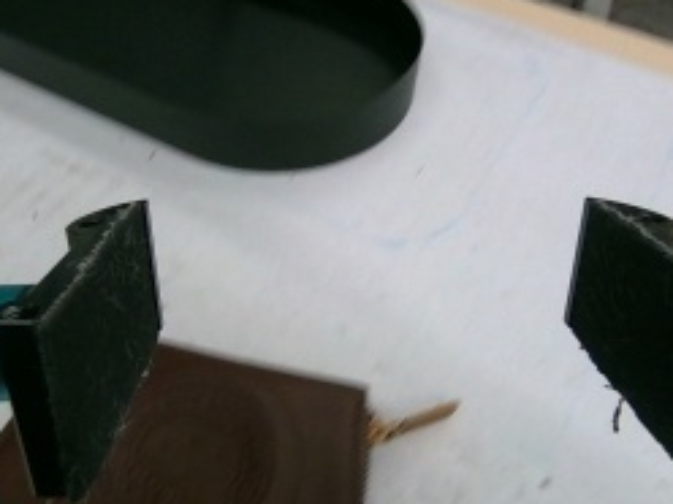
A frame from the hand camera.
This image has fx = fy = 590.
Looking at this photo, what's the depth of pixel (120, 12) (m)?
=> Approximately 0.358 m.
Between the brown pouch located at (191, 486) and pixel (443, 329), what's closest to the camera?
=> The brown pouch located at (191, 486).
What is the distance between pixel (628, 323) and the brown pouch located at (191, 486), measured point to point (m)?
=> Approximately 0.124 m.
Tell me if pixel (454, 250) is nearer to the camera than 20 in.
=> Yes.
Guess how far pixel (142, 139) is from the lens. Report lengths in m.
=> Approximately 0.287 m.
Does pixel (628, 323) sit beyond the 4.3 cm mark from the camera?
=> Yes.
